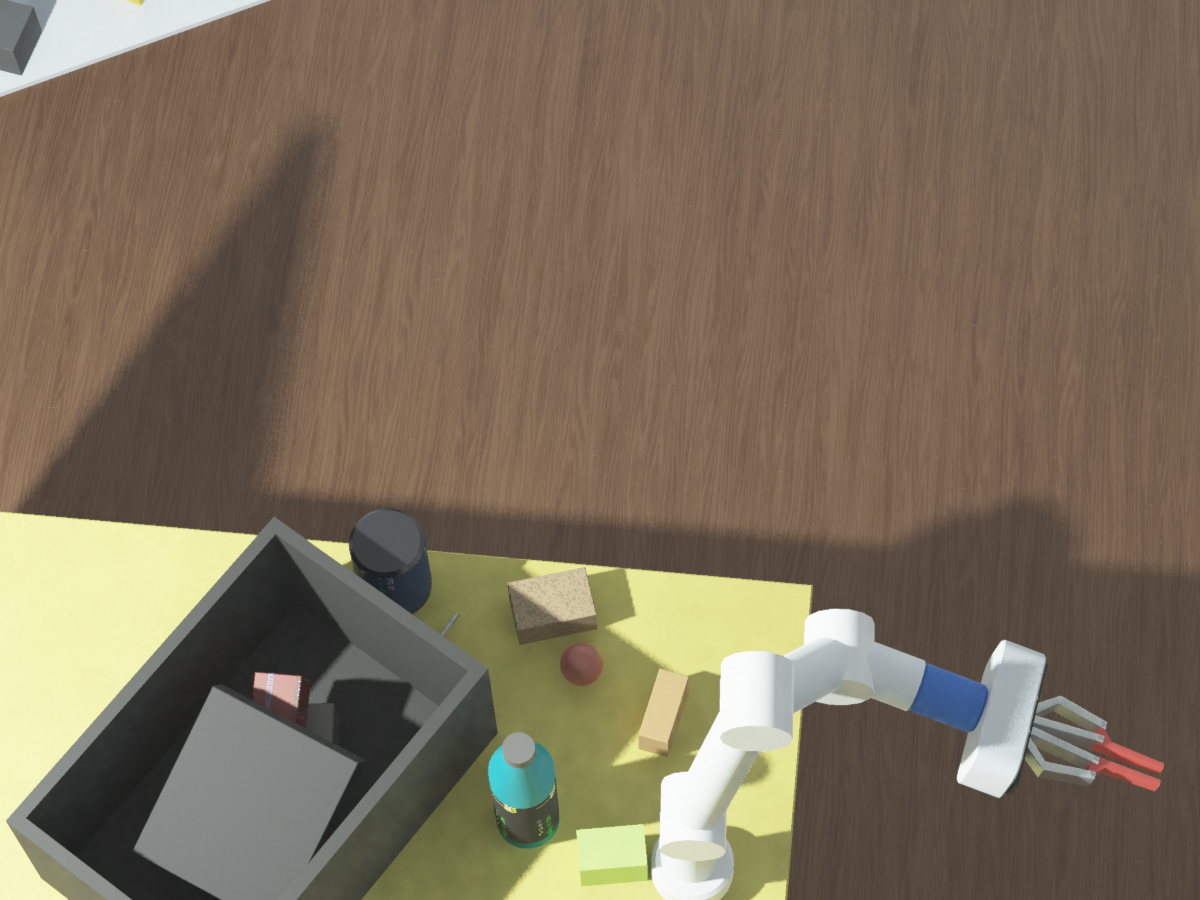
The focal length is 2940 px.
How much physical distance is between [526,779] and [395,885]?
0.701 feet

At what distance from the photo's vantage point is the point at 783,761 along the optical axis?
286.2 cm

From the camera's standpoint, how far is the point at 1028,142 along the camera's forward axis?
156.13 inches

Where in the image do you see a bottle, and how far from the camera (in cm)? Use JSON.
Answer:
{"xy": [524, 792], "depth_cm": 269.9}

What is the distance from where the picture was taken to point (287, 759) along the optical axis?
2.726m

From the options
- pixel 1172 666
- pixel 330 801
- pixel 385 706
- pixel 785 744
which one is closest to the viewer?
pixel 785 744

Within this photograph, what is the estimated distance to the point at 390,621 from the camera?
9.086ft

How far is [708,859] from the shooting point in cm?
267.8

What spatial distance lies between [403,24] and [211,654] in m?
1.473

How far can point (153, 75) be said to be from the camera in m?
4.043

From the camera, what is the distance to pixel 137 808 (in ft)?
9.356

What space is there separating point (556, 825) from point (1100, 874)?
951 millimetres

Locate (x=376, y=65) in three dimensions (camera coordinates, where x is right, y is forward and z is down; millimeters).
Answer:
(-307, 4043, -529)

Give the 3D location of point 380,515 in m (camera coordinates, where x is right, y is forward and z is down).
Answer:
(-0.214, 2.866, 0.064)

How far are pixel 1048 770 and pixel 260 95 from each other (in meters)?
1.902

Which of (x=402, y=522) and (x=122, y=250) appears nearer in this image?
(x=402, y=522)

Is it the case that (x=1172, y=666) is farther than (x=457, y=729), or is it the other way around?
(x=1172, y=666)

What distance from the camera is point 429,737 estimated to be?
2700 millimetres
